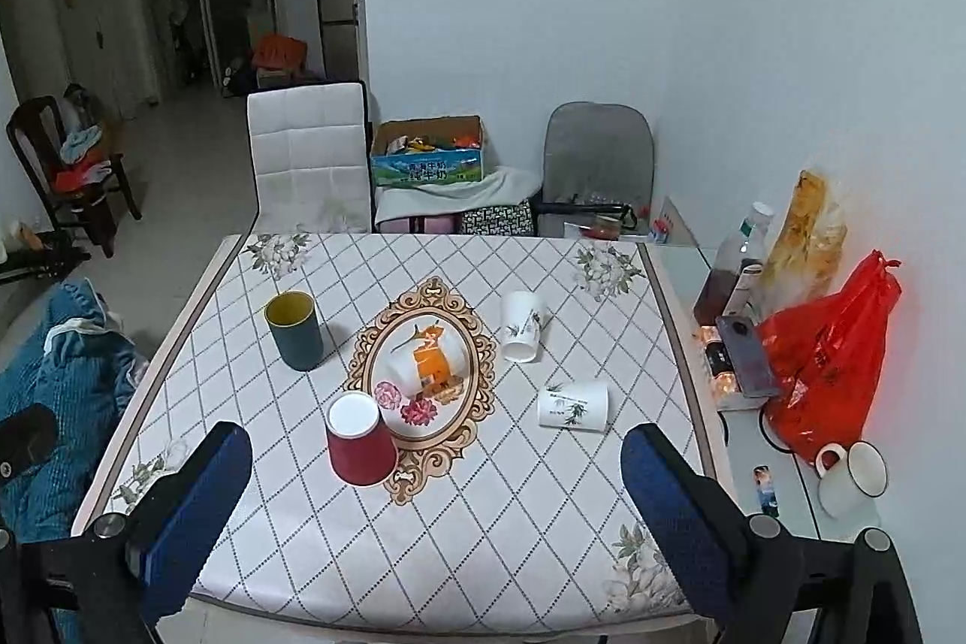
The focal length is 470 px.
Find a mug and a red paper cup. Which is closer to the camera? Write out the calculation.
Mug: pixel (523, 312), depth ≈ 67.6 cm
Red paper cup: pixel (360, 444), depth ≈ 48.8 cm
Comparison: 48.8 < 67.6
Closer to the camera: red paper cup
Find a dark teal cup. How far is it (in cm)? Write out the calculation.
Pixel: (289, 312)
Opposite edges: (284, 293), (311, 369)
Span in pixels = √((311 − 284)² + (369 − 293)²) = 81 px
Physical span ≈ 11.8 cm
Depth = focal length × physical span / span in pixels = 470 × 11.8 / 81 = 68.5 cm
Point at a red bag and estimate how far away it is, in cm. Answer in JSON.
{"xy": [823, 346], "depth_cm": 48.5}
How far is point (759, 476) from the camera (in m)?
0.512
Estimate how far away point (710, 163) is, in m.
1.043
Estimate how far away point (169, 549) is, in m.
0.070
